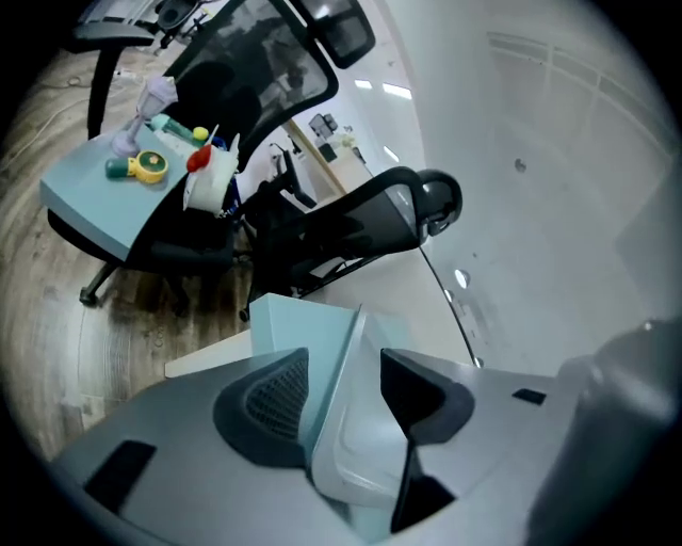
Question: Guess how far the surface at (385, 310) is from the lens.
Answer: 0.859 meters

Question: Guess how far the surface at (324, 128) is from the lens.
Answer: 2.191 meters

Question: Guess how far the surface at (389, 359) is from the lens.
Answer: 0.079 meters

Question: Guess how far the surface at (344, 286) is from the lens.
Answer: 1.021 meters

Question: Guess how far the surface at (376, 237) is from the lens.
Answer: 0.717 meters

